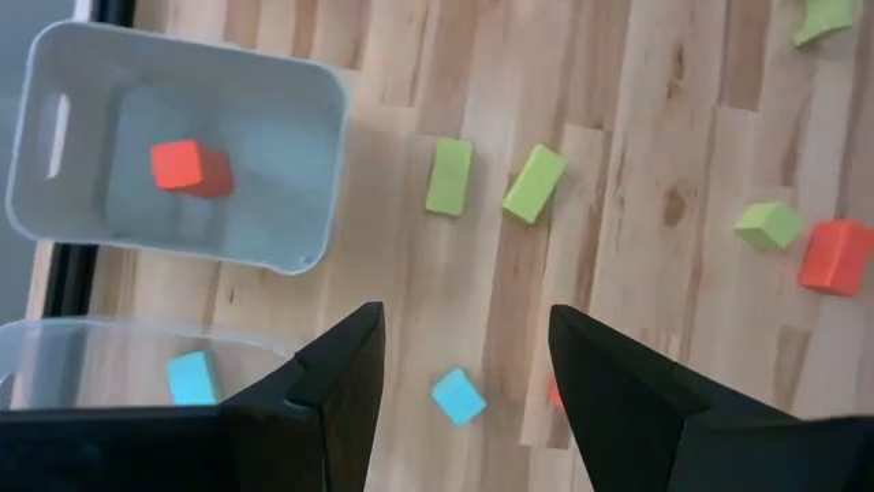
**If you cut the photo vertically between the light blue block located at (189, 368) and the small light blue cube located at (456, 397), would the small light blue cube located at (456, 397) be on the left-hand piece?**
No.

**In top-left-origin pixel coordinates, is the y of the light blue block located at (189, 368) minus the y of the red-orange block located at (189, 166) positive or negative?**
Positive.

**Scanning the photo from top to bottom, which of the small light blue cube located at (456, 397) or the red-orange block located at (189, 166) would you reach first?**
The red-orange block.

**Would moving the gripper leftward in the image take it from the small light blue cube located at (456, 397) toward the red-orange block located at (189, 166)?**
Yes.

